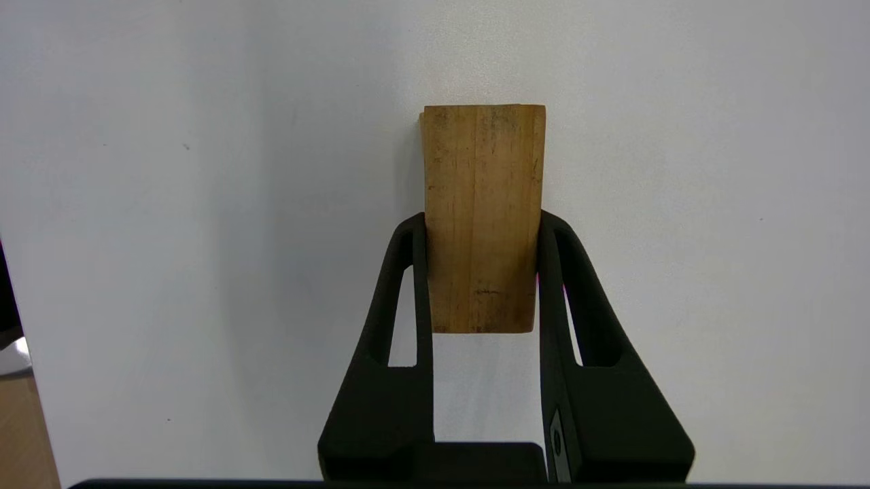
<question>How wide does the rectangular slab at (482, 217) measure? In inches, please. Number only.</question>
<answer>1.2</answer>
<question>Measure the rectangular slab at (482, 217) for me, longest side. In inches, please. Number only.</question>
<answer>2.3</answer>
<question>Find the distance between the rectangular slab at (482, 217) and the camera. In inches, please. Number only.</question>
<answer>4.4</answer>
